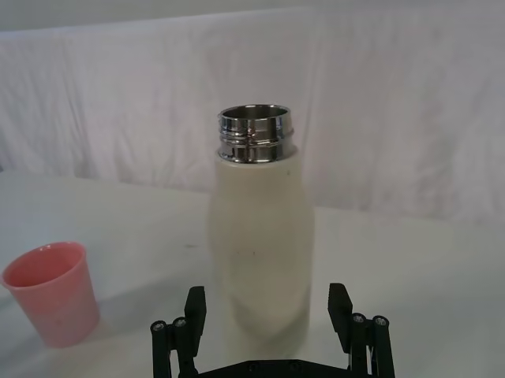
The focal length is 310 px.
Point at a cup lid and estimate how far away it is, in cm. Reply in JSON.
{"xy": [52, 292], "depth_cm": 26.5}
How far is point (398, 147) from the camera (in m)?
0.507
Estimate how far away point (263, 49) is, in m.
0.511
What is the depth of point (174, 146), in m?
0.650
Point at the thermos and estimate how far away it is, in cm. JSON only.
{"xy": [259, 245], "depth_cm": 16.3}
